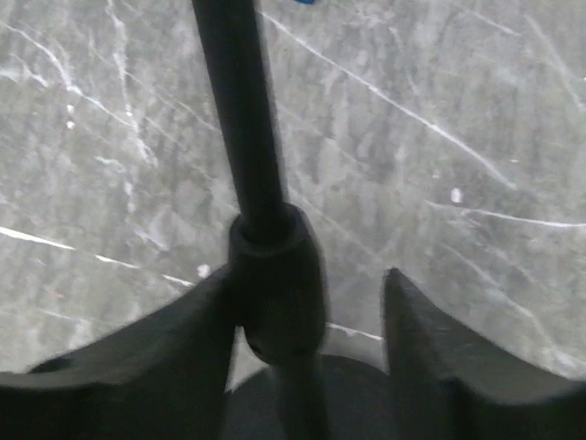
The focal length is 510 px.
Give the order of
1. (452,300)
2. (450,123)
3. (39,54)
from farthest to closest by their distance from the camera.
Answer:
(39,54), (450,123), (452,300)

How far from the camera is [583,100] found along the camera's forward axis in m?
0.272

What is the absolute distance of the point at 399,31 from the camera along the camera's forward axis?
0.295 meters

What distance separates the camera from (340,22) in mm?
301

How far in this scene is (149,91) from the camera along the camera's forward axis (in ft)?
1.007

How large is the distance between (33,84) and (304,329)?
27.2 centimetres

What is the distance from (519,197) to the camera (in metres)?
0.265

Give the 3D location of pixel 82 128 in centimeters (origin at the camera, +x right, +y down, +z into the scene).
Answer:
(-12.3, -5.4, 30.7)

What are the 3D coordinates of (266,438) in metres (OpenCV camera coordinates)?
(-0.012, 0.103, 0.240)

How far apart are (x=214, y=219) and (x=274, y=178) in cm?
18.4

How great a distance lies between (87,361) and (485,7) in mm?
298

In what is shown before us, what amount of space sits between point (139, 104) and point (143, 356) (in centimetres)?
24.9

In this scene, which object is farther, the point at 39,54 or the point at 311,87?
the point at 39,54

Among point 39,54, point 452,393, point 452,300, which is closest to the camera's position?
point 452,393

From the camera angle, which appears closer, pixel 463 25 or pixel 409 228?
pixel 409 228

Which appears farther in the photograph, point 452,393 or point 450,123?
point 450,123

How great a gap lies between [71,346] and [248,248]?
20.6 centimetres

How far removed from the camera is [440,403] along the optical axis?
7.1 centimetres

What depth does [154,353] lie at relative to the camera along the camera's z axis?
0.084 m

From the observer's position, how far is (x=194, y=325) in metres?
0.099

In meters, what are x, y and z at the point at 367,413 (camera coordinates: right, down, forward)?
(0.036, 0.093, 0.241)

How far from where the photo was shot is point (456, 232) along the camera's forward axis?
26.5cm

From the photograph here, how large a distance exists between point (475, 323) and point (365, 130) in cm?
12.1
